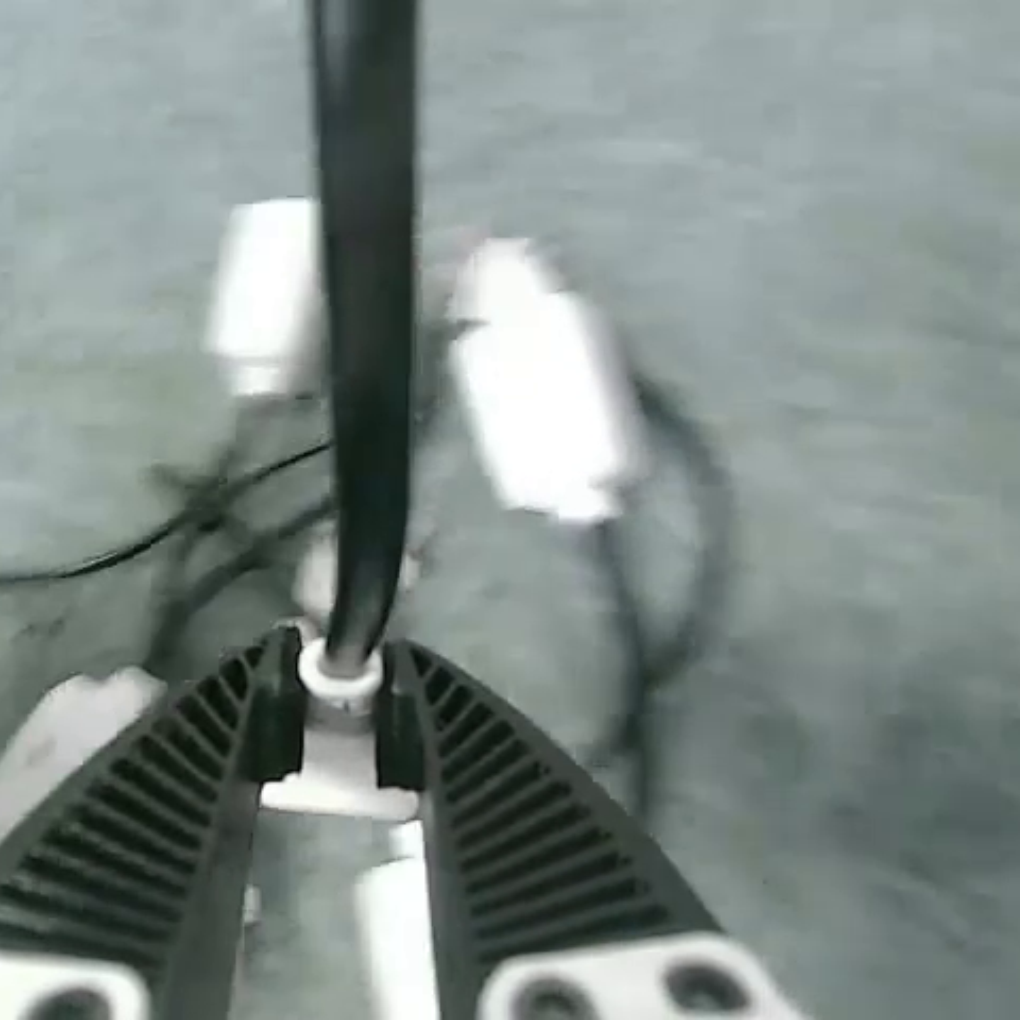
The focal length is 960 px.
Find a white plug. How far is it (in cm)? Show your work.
Location: (268, 287)
Edges: (265, 202), (265, 396)
Size in the image = 396 - 202 = 194 px
True size ≈ 5.2 cm
Distance from the camera = focal length * true size / size in the image = 960 * 5.2 / 194 = 25.7 cm
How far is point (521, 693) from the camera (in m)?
0.230
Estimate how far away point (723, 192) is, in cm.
26.5
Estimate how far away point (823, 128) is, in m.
0.265
